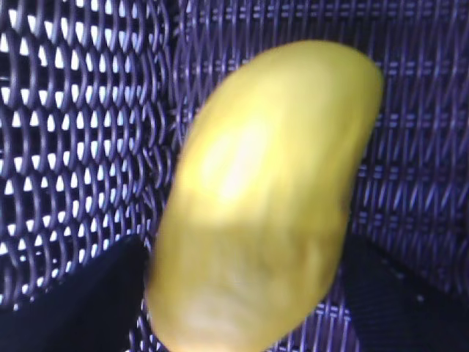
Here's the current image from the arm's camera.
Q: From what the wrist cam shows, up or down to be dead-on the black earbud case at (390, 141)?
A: not in the image
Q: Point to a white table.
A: white table not found
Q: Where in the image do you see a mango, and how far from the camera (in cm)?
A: (264, 198), 10.3 cm
